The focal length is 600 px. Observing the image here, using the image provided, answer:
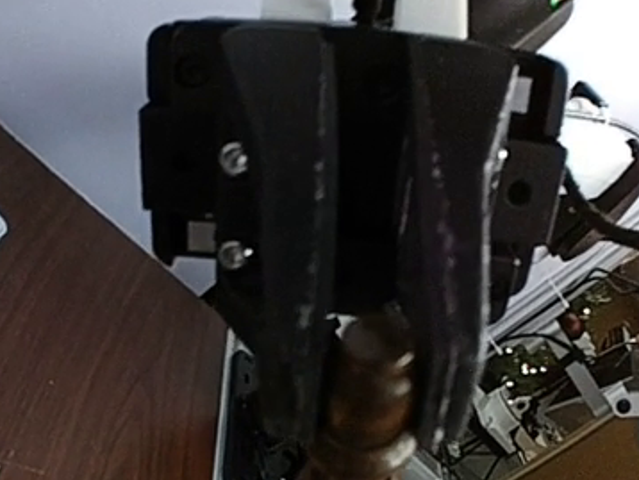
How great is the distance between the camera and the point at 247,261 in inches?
5.01

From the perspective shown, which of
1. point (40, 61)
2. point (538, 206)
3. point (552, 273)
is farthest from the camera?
point (552, 273)

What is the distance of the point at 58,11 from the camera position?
0.591 m

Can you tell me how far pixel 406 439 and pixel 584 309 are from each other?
97.4 centimetres

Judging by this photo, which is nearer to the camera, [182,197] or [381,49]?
[381,49]

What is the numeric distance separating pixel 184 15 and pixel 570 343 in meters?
0.679

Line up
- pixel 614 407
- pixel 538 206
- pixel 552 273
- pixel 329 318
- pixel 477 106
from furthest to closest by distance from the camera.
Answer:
pixel 614 407 → pixel 552 273 → pixel 538 206 → pixel 477 106 → pixel 329 318

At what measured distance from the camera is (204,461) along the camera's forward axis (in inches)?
19.76

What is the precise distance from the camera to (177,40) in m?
0.126

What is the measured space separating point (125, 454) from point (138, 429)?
32 millimetres

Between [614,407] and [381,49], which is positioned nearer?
[381,49]

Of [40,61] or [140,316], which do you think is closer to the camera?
[140,316]

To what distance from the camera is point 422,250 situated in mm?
76

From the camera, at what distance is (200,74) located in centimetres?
12.9

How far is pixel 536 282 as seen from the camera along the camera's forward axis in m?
0.772

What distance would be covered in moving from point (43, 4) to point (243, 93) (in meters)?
0.617

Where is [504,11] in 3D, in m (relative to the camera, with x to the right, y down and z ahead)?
(0.063, -0.078, 0.189)

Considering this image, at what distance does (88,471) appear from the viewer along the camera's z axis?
0.384 metres

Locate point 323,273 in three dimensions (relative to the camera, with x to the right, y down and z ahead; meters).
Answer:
(0.001, 0.004, 0.072)

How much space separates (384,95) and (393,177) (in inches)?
0.88

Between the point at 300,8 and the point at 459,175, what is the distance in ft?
0.243

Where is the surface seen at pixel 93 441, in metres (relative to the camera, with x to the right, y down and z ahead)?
(-0.168, 0.150, 0.409)

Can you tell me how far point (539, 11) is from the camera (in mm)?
192
